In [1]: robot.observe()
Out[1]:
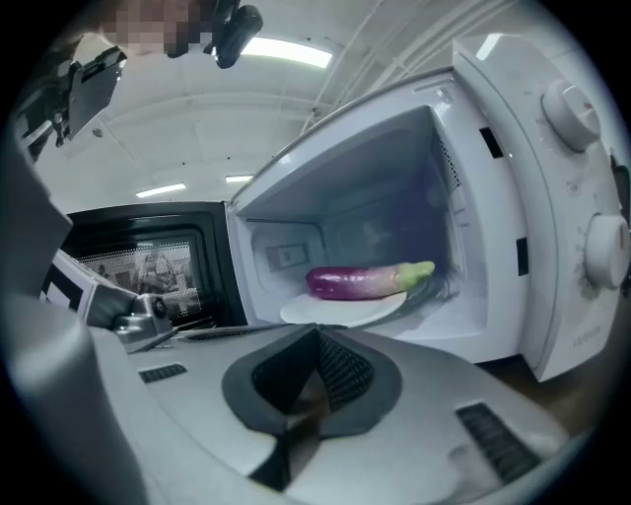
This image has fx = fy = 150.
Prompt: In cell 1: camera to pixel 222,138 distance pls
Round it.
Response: around 7 ft

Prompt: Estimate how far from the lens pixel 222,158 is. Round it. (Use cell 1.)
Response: around 9 ft

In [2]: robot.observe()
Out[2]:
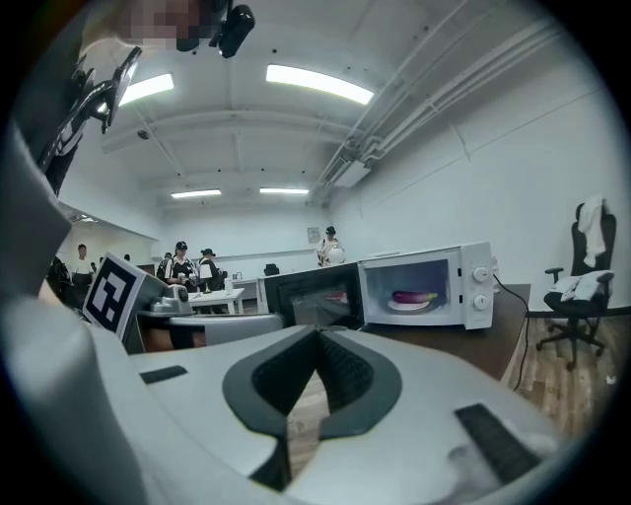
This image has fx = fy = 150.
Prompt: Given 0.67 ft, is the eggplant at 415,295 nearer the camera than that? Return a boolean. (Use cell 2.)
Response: false

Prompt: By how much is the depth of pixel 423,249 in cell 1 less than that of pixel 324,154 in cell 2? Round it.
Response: 9 ft

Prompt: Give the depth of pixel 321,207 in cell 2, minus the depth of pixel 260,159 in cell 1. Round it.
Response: 6 ft

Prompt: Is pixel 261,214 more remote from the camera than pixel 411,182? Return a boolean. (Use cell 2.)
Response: true

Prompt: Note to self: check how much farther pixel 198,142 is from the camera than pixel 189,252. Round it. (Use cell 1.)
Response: around 6 ft

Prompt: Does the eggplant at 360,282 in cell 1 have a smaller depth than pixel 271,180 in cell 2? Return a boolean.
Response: true

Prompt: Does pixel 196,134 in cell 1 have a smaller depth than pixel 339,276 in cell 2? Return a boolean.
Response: false

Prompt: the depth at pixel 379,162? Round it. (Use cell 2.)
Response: around 9 ft

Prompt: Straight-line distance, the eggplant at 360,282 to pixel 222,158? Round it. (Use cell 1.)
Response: around 13 ft

